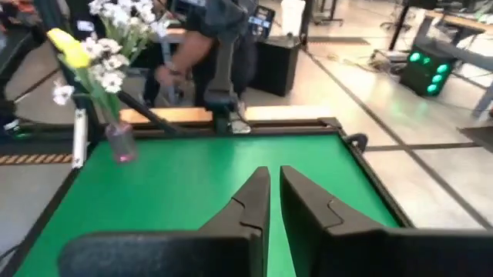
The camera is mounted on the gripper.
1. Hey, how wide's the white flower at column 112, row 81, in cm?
My estimate is 3.5 centimetres.
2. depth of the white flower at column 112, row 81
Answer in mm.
It's roughly 483 millimetres from the lens.
